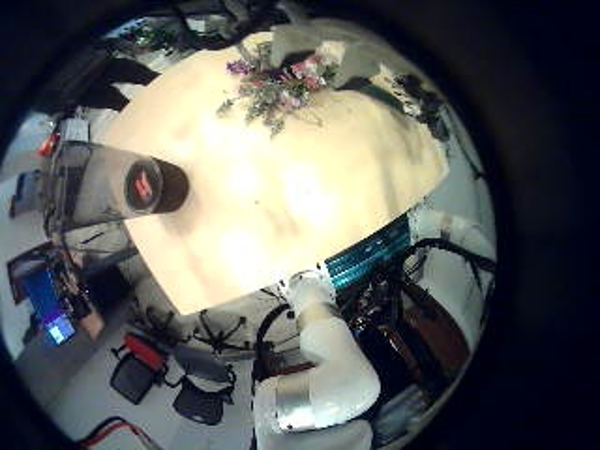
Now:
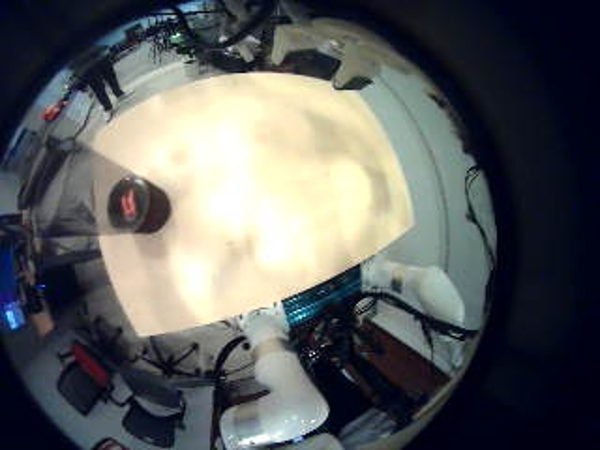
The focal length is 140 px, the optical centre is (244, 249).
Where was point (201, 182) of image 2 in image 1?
[214, 148]
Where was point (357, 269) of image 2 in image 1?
[403, 220]
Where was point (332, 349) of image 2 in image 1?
[380, 316]
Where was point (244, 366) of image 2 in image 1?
[292, 336]
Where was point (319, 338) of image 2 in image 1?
[367, 304]
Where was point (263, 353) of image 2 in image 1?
[308, 321]
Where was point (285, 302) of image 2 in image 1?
[330, 263]
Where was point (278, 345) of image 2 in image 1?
[324, 311]
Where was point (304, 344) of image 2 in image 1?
[352, 310]
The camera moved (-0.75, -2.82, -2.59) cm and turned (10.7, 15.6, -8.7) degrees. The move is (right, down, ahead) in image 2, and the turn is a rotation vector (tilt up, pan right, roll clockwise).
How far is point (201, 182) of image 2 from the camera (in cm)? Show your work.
Same point in image 1: (214, 148)
Lens distortion: too large to triangulate
Depth ≈ 30.4 cm
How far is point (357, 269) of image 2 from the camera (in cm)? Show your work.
Same point in image 1: (403, 220)
Lens distortion: too large to triangulate
Depth ≈ 41.0 cm
